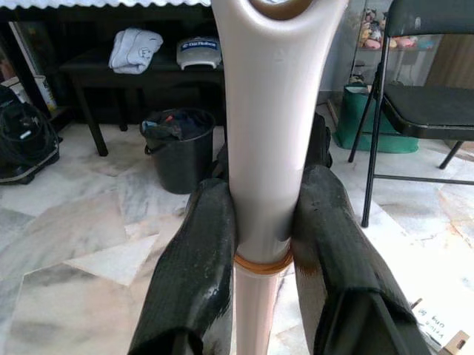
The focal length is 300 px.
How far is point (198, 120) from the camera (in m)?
1.132
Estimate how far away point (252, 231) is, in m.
0.088
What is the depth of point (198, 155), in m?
1.072
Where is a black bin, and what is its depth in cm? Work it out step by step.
Position in the image: (183, 160)
Endpoints: (145, 151), (212, 151)
Span in pixels = 212 − 145 = 67 px
Actual span ≈ 24.1 cm
Depth = focal length × actual span ÷ span in pixels = 300 × 24.1 ÷ 67 = 107.9 cm
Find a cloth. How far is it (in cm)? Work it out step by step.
Position in the image: (135, 44)
Endpoints: (113, 46), (152, 57)
Span in pixels = √((152 − 113)² + (57 − 46)²) = 41 px
Actual span ≈ 14.3 cm
Depth = focal length × actual span ÷ span in pixels = 300 × 14.3 ÷ 41 = 104.6 cm
